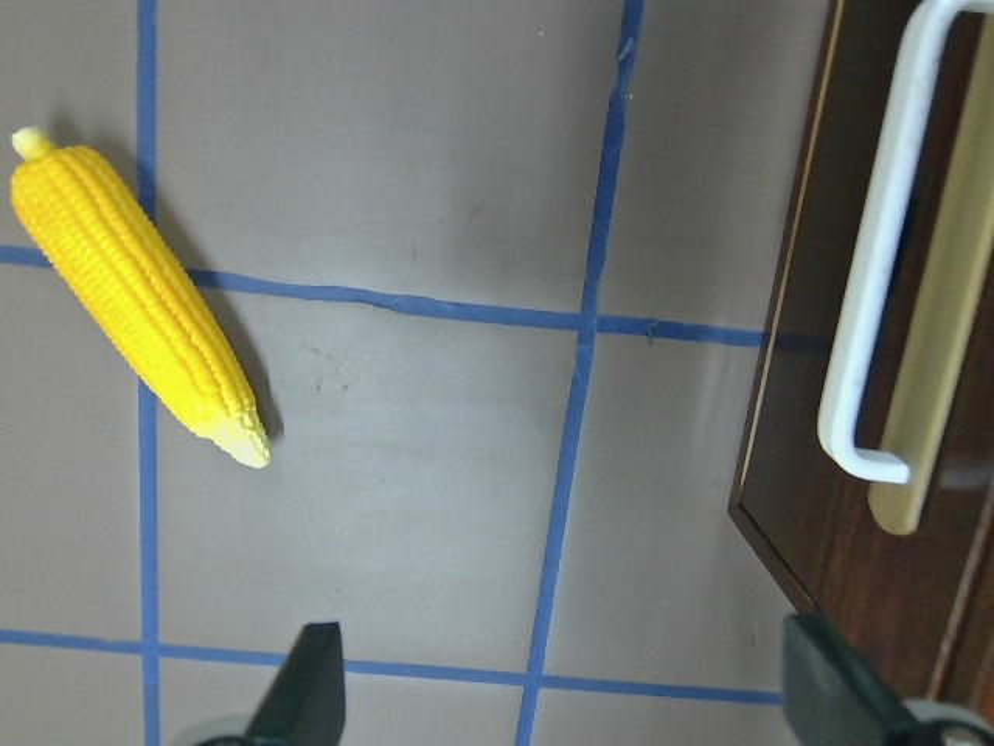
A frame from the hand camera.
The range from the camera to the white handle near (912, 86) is 23.2cm.
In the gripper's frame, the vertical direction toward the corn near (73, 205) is up.
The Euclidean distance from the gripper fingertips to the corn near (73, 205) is 30.6cm.
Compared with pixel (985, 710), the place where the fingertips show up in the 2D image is higher.
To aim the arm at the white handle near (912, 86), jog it 12.0cm right and 14.2cm up.
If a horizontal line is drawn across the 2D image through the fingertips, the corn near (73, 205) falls above it.
